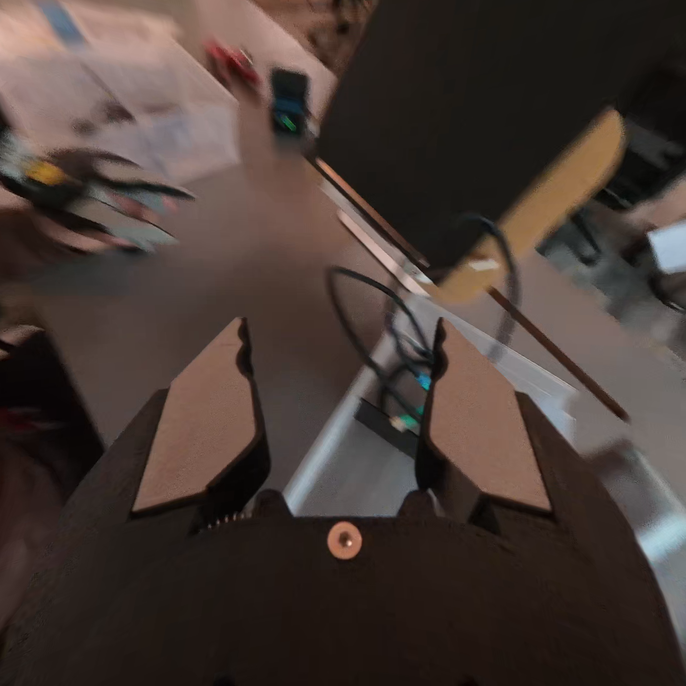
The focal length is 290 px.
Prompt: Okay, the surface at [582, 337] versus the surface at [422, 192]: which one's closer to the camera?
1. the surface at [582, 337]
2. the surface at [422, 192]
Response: 2

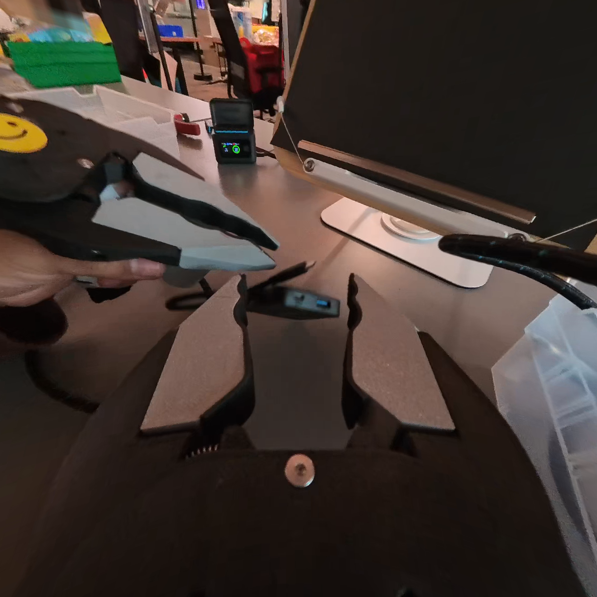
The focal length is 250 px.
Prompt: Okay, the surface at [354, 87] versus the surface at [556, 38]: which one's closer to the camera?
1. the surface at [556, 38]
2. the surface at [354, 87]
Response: 1

